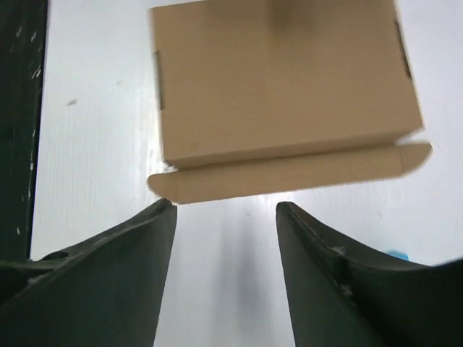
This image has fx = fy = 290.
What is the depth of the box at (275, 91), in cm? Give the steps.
Physical size ≈ 19.5 cm
Opposite edges: (161, 106), (410, 75)
Size in pixels = √((410 - 161)² + (106 - 75)²) = 251 px
Depth = focal length × physical size / size in pixels = 290 × 19.5 / 251 = 22.5 cm
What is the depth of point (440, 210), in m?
0.24
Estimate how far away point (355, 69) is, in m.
0.22
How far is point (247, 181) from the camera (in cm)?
24.7
